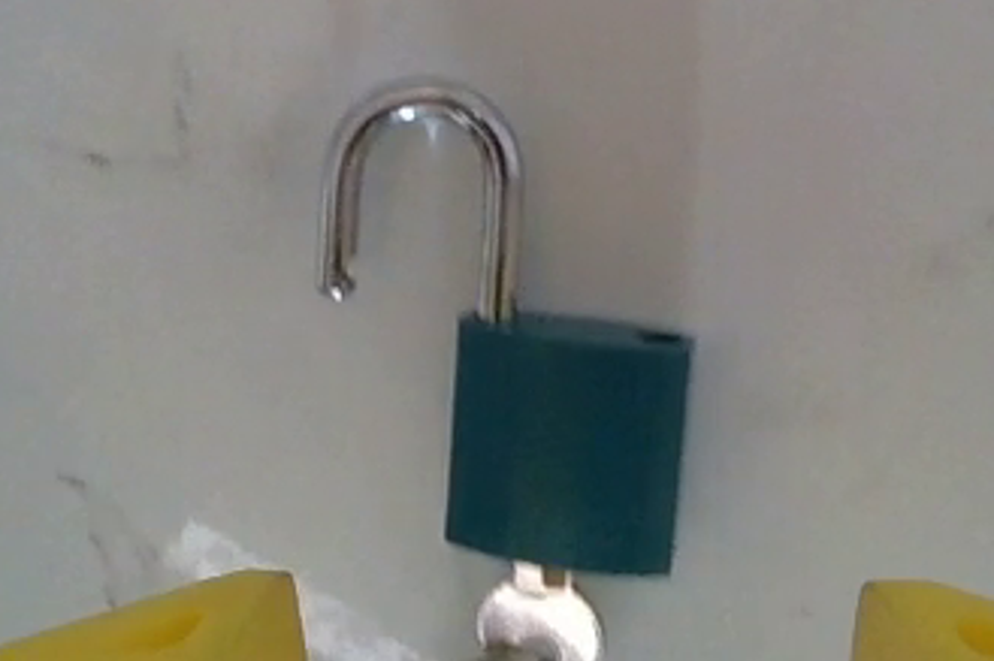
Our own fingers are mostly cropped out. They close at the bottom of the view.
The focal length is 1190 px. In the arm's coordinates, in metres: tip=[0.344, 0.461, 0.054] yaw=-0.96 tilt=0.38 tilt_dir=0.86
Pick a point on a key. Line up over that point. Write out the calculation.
Key: pixel (536, 629)
Spot straight below the gripper: (605, 512)
Gap right in the picture ≈ -0.008 m
Gap up in the picture ≈ -0.017 m
Picture right, in the arm's axes = (cos(yaw), sin(yaw)) = (cos(-0.96), sin(-0.96)) = (0.574, -0.819)
Picture up, in the arm's axes = (-sin(yaw), cos(yaw)) = (0.819, 0.574)
Move = gap right × picture right + gap up × picture up = -0.008 × (0.574, -0.819) + (-0.017) × (0.819, 0.574) = (-0.019, -0.003) m
New position = tip + move = (0.344, 0.461) + (-0.019, -0.003) = (0.325, 0.458) m
Length of the move = √((-0.019)² + (-0.003)²) = 0.019 m
Lined up already (within 0.02 m)? 0.019 < 0.02, so yes
